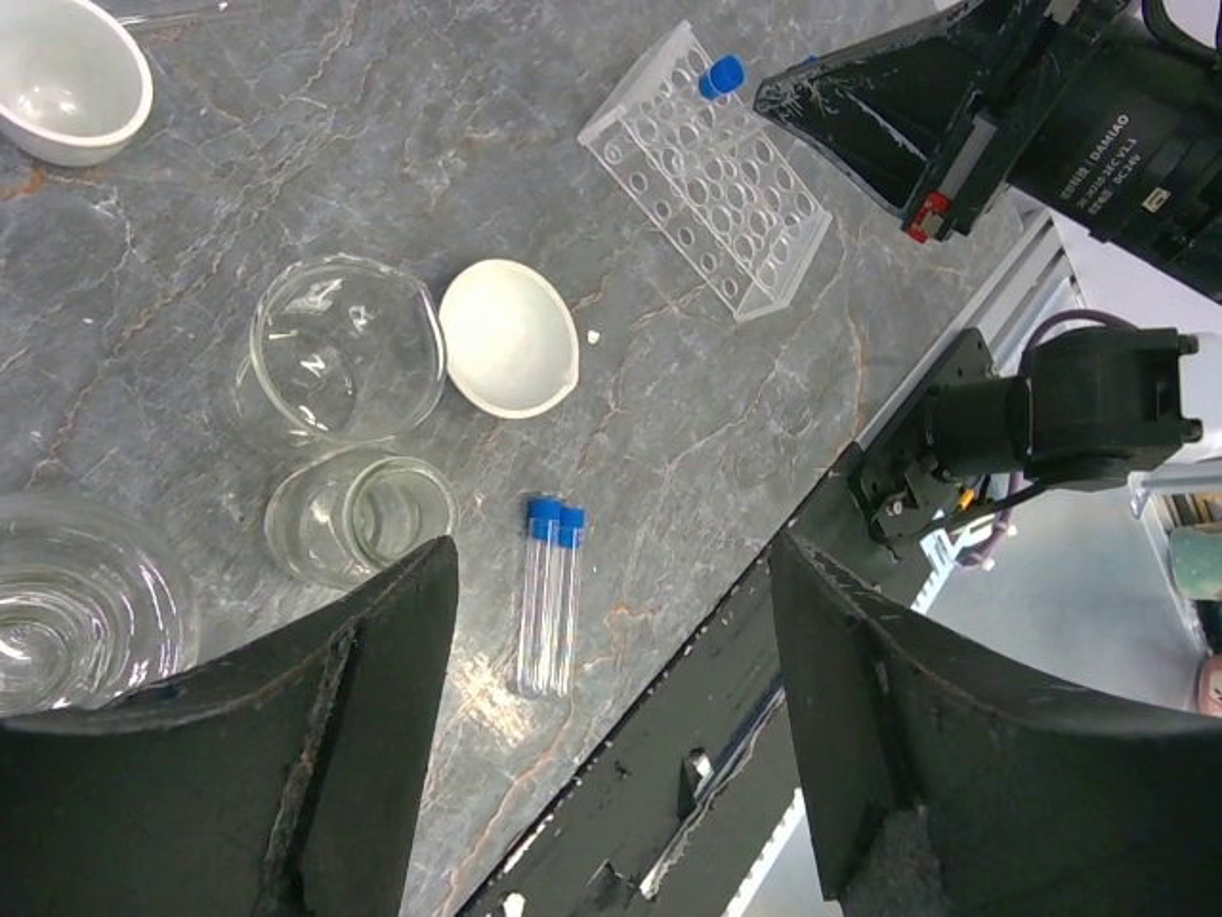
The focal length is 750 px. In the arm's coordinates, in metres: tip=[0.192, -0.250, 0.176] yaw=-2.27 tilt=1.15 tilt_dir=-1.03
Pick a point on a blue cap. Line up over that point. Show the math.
Blue cap: pixel (728, 75)
Spot straight below the gripper: (361, 570)
Offset right in the image ~ 0.113 m
Offset up in the image ~ 0.203 m
Image right, in the arm's axes = (cos(yaw), sin(yaw)) = (cos(-2.27), sin(-2.27)) = (-0.644, -0.765)
Image up, in the arm's axes = (-sin(yaw), cos(yaw)) = (0.765, -0.644)
Move = offset right * image right + offset up * image up = 0.113 * (-0.644, -0.765) + 0.203 * (0.765, -0.644) = (0.083, -0.217) m
Goal = tip + move = (0.192, -0.250) + (0.083, -0.217) = (0.275, -0.467) m
Length of the move = sqrt(0.083**2 + (-0.217)**2) = 0.232 m
Lined up to begin with (within 0.02 m)? 0.232 >= 0.02, so no
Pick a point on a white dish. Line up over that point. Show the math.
White dish: pixel (506, 323)
Spot straight below the gripper: (361, 570)
Offset right in the image ~ 0.049 m
Offset up in the image ~ 0.102 m
Image right, in the arm's axes = (cos(yaw), sin(yaw)) = (cos(-2.27), sin(-2.27)) = (-0.644, -0.765)
Image up, in the arm's axes = (-sin(yaw), cos(yaw)) = (0.765, -0.644)
Move = offset right * image right + offset up * image up = 0.049 * (-0.644, -0.765) + 0.102 * (0.765, -0.644) = (0.046, -0.103) m
Goal = tip + move = (0.192, -0.250) + (0.046, -0.103) = (0.238, -0.353) m
Length of the move = sqrt(0.046**2 + (-0.103)**2) = 0.113 m
Lined up to begin with (within 0.02 m)? 0.113 >= 0.02, so no
